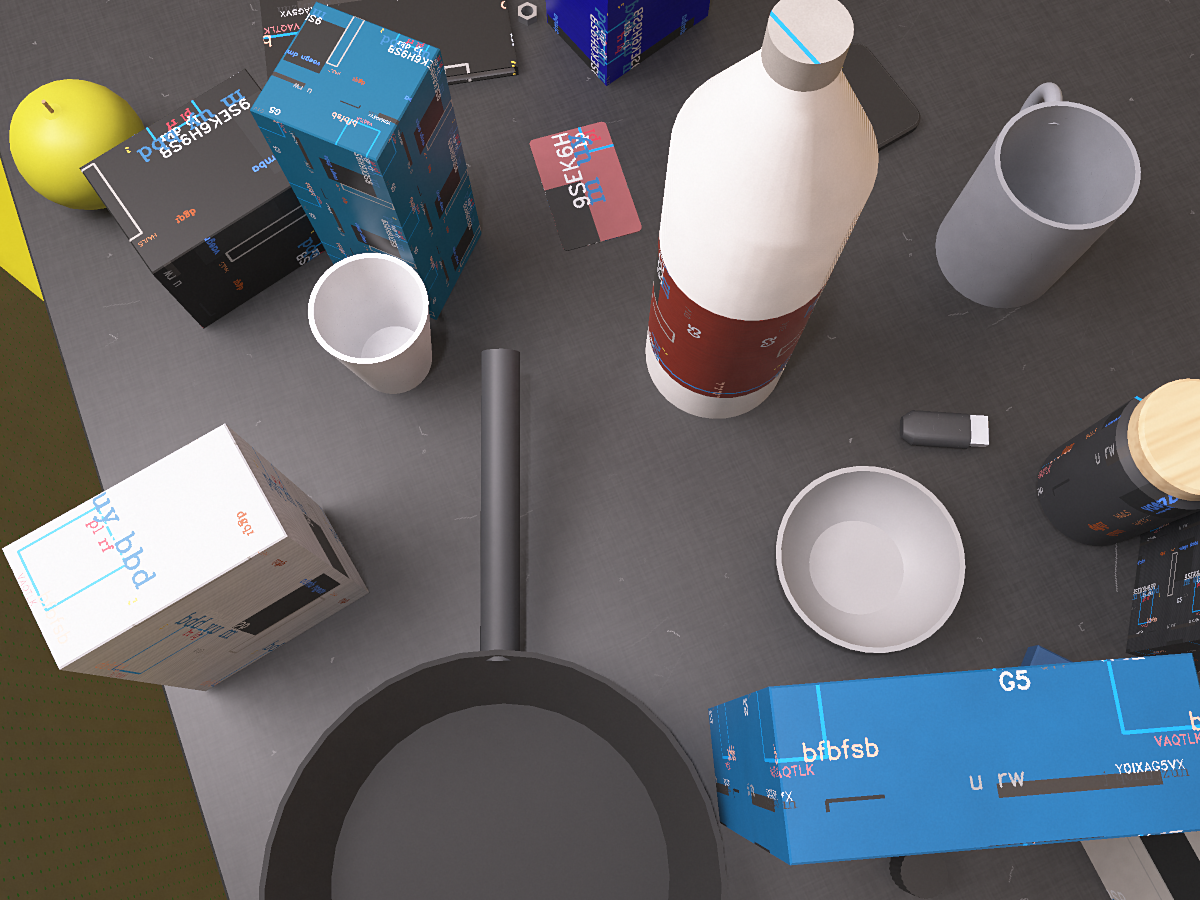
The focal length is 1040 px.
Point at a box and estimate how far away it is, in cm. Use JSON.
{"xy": [185, 569], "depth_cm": 45.0}
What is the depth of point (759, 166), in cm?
40.3
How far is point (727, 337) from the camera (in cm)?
52.4
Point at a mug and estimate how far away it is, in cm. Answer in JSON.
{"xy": [1051, 180], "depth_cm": 65.4}
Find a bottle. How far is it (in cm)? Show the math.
Position in the image: (757, 211)
Edges: (664, 196), (857, 219)
Size in pixels = √((857 − 664)² + (219 − 196)²) = 194 px
Real size ≈ 8.2 cm
Depth = focal length × real size / size in pixels = 1040 × 8.2 / 194 = 44.0 cm
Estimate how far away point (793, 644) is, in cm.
61.2
